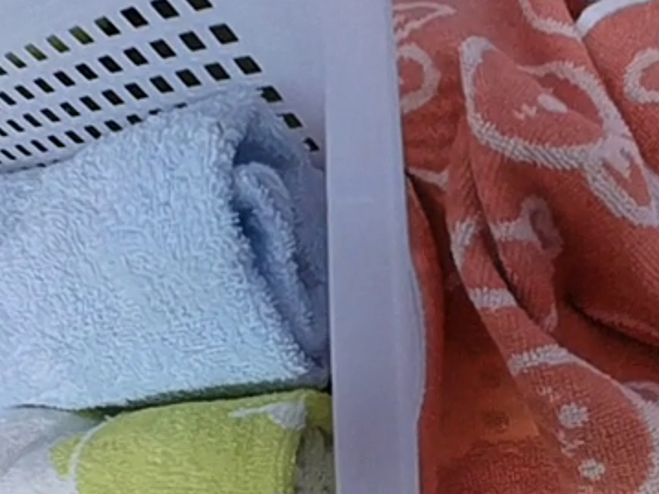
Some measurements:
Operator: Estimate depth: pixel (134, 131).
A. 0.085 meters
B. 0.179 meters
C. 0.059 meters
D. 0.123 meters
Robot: B
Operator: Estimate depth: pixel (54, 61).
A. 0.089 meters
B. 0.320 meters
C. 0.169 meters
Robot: C
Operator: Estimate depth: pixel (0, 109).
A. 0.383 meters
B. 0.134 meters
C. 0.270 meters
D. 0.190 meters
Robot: D
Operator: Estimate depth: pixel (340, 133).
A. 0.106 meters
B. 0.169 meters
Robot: A
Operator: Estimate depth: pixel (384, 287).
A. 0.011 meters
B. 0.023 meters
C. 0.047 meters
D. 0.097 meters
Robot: D
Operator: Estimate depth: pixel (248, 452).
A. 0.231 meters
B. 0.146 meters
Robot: B
